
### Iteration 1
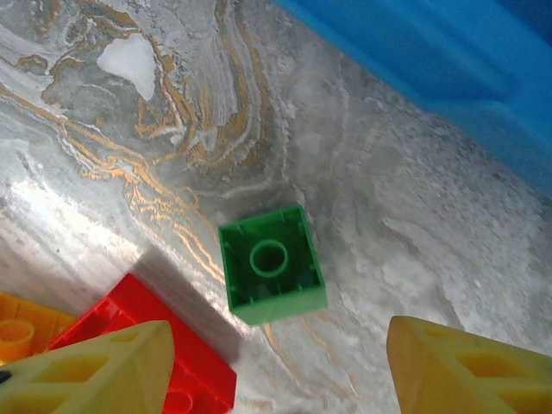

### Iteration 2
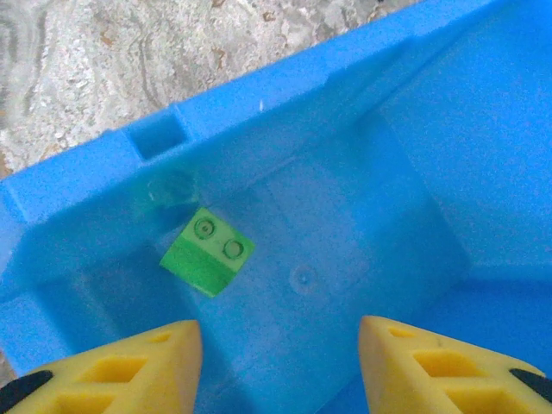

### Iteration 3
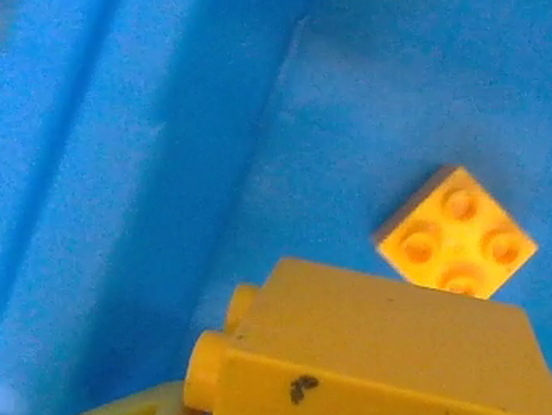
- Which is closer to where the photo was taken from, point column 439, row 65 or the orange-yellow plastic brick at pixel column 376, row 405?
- I'd say the orange-yellow plastic brick at pixel column 376, row 405.
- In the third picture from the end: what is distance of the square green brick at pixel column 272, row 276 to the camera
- Roughly 4.5 inches from the viewpoint.
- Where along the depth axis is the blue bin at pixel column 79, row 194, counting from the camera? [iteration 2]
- The depth is 2.7 inches.
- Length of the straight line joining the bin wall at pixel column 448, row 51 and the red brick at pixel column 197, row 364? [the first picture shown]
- It's about 5.0 inches.
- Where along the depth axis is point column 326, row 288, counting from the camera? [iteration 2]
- About 7.7 inches.
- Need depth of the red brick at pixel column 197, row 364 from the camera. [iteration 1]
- It's 5.0 inches away.
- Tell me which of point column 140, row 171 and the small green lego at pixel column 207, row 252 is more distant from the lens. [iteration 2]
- The small green lego at pixel column 207, row 252 is further away.
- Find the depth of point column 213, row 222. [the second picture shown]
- Approximately 6.0 inches.
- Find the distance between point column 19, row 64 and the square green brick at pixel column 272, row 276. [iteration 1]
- Just about 4.5 inches.
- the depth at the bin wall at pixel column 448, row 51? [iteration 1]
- Depth: 2.9 inches.
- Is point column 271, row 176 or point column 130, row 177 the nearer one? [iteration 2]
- Point column 130, row 177 is nearer.
